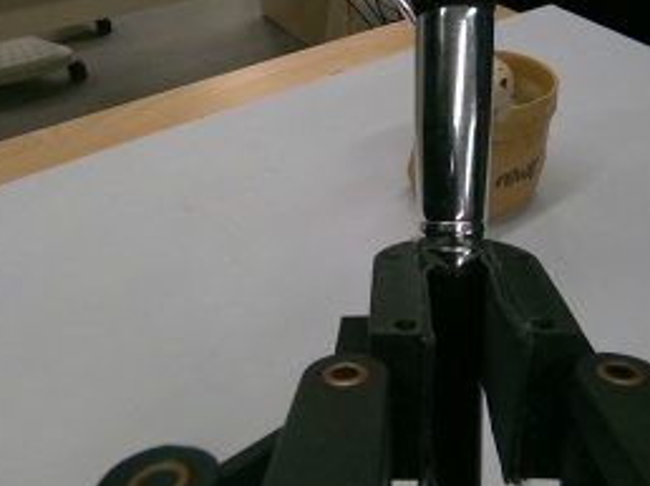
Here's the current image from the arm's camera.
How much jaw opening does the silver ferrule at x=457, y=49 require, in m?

That'd be about 0.011 m.

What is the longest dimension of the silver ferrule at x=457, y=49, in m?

My estimate is 0.035 m.

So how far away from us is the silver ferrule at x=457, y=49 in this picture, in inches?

3.2 in or so.

